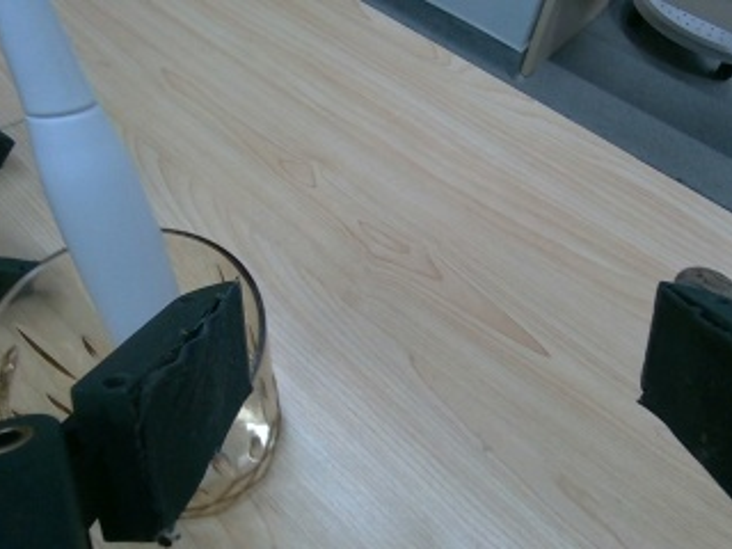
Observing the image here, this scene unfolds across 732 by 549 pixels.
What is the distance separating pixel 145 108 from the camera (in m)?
0.343

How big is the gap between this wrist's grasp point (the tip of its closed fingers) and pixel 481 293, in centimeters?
17.5

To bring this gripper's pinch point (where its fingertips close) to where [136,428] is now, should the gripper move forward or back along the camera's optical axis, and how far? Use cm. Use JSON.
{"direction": "back", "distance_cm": 4.8}

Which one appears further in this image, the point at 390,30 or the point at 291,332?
the point at 390,30

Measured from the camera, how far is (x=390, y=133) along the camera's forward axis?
346 millimetres

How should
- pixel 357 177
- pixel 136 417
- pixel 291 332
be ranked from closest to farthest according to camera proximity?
pixel 136 417 → pixel 291 332 → pixel 357 177

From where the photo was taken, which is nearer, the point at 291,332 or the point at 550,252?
the point at 291,332

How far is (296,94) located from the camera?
1.186 ft

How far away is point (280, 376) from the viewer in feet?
0.807

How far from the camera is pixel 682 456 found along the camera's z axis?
23.4 centimetres

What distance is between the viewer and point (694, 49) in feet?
4.551

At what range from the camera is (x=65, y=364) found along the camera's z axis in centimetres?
17.7

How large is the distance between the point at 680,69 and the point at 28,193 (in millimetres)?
1733

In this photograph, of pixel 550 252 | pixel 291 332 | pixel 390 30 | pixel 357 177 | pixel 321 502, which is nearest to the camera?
pixel 321 502

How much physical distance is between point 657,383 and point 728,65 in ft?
5.888

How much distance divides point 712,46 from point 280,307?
1.659 m

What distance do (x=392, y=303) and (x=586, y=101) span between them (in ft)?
4.283

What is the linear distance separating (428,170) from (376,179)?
37 mm

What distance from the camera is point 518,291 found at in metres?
0.282

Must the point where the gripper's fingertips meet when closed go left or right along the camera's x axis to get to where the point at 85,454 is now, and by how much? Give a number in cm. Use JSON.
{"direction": "left", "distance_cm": 5.2}

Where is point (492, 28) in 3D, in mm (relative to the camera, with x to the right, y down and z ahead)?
(353, -681, 1346)

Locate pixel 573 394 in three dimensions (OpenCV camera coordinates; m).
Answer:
(0.107, 0.062, 0.249)

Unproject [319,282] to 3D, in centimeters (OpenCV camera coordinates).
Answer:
(-2.5, 0.4, 27.7)

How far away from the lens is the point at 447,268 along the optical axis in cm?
28.7

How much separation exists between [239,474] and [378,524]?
6.2cm

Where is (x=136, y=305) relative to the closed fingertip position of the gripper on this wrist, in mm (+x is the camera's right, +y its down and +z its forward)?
(-83, 2, 37)

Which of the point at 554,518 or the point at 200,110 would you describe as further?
the point at 200,110
